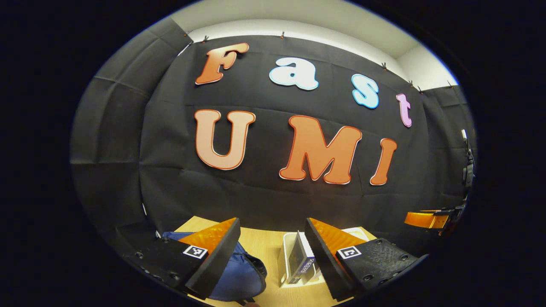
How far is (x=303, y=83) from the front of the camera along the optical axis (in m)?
0.59

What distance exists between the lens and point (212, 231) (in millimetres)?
102

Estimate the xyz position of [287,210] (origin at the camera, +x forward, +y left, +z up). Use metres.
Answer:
(0.679, -0.081, -0.335)

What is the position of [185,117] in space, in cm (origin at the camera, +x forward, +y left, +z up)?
(61.1, 47.3, 24.3)

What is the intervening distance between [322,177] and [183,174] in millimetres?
748

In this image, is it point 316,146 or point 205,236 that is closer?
point 205,236

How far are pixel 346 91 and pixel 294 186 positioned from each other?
0.66 metres

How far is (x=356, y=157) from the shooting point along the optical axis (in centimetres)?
63.7

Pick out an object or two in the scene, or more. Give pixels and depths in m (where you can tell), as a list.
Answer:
- desk (264, 245): 0.556 m
- blue schoolbag (243, 275)
- white bookshelf (285, 260)

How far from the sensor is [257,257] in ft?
1.50

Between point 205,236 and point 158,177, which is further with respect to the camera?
point 158,177

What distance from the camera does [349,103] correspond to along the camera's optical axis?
0.61 meters

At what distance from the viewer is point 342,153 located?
626mm

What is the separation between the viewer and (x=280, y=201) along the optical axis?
2.188 ft

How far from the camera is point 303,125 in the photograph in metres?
0.61

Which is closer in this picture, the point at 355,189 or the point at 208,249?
the point at 208,249

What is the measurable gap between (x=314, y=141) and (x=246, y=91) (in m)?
0.44

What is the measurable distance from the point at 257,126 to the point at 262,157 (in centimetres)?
16.2
